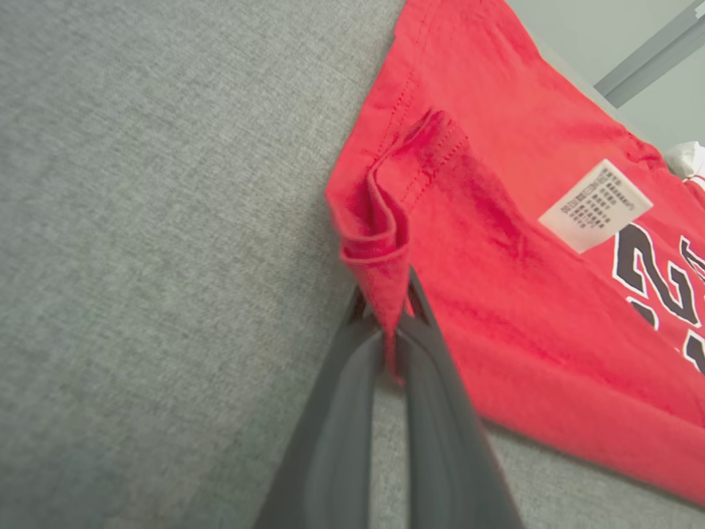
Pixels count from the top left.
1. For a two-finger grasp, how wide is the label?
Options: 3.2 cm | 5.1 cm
3.2 cm
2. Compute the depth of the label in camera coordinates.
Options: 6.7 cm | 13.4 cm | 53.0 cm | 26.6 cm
13.4 cm
